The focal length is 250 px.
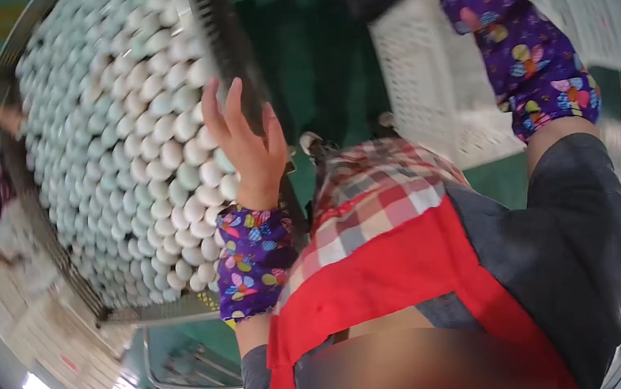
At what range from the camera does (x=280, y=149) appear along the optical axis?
274mm

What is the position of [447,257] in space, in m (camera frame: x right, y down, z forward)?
(0.103, 0.047, 0.163)

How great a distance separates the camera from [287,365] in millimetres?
211

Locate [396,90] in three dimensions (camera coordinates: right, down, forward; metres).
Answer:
(0.197, -0.239, 0.513)

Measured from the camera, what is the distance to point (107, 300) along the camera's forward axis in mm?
590

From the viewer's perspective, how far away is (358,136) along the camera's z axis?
46.29 inches

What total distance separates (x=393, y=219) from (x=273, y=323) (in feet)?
0.591

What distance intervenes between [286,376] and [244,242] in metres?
0.173

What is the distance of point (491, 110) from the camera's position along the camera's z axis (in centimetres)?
50.7

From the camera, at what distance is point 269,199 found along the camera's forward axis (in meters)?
0.314

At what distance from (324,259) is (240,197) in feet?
0.447

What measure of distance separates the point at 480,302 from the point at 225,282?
322 millimetres

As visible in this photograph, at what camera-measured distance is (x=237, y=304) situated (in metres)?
0.316

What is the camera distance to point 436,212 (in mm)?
194

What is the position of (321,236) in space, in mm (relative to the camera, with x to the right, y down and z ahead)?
(13, 47, 275)

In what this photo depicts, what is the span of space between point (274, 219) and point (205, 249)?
310mm

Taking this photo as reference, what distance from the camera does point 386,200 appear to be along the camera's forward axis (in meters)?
0.243
